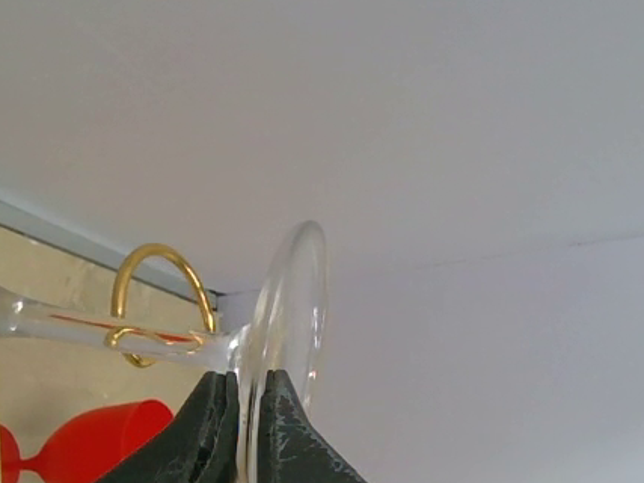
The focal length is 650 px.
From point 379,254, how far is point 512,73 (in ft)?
1.430

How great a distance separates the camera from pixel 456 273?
949mm

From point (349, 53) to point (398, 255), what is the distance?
495 millimetres

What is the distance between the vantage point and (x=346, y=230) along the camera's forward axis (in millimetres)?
761

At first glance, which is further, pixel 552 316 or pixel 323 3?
pixel 552 316

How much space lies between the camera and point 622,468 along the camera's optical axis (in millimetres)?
821

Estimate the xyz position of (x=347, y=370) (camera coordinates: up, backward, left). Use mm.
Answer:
(-191, -955, -37)

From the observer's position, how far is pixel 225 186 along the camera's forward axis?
61.0 centimetres

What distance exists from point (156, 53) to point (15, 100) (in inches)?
4.60

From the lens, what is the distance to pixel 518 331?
90.3 cm

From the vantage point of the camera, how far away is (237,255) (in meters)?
0.834

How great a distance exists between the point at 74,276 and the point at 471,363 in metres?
0.542

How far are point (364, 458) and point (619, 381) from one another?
13.94 inches

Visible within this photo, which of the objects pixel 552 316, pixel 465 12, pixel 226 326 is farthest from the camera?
pixel 226 326

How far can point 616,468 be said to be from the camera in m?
0.823

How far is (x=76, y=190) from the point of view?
595mm

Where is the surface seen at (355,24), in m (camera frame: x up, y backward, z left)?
(0.127, -0.388, -0.019)

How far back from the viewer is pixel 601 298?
0.884 metres

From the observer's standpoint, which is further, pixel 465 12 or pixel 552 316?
pixel 552 316

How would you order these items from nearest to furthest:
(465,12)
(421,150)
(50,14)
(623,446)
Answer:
(50,14)
(465,12)
(421,150)
(623,446)

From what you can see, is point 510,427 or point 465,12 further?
point 510,427

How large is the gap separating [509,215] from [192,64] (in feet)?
1.470

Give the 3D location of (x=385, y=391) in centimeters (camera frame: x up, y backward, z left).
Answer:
(-21.6, -93.1, -9.0)
